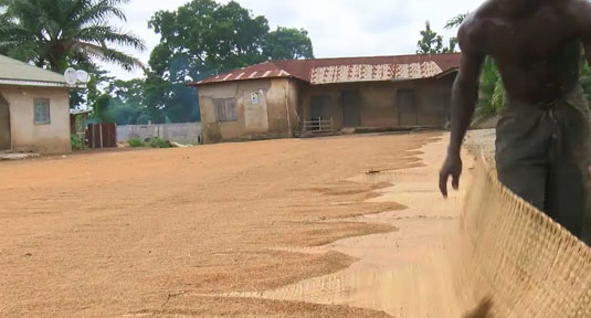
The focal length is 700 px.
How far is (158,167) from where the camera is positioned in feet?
45.9

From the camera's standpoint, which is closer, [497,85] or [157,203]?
[157,203]

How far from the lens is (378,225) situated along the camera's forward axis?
555 centimetres

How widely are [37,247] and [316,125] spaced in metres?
29.3

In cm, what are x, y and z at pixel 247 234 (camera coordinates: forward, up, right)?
(527, -57, -36)

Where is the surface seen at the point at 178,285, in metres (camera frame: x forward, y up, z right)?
(3.73, -0.68, -0.63)

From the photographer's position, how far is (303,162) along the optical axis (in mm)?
13366

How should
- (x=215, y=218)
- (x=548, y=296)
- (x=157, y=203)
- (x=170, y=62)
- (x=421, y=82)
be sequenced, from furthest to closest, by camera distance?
(x=170, y=62) > (x=421, y=82) > (x=157, y=203) > (x=215, y=218) > (x=548, y=296)

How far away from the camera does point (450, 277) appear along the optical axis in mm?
2973

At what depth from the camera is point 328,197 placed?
755 cm

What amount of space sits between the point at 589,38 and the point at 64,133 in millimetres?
24818

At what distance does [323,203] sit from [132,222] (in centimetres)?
192

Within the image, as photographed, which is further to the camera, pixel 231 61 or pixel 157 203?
pixel 231 61

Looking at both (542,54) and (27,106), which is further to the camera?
(27,106)

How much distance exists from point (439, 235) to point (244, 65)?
4507 cm

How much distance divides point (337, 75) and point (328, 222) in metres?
28.6

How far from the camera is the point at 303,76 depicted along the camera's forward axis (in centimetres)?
3407

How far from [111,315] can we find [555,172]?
205cm

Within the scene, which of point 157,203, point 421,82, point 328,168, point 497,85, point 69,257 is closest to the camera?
point 69,257

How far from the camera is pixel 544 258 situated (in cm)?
200

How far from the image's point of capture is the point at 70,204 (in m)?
7.78

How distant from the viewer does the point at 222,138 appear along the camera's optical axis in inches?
1303

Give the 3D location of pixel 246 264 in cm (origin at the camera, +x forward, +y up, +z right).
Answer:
(422, -64, -29)
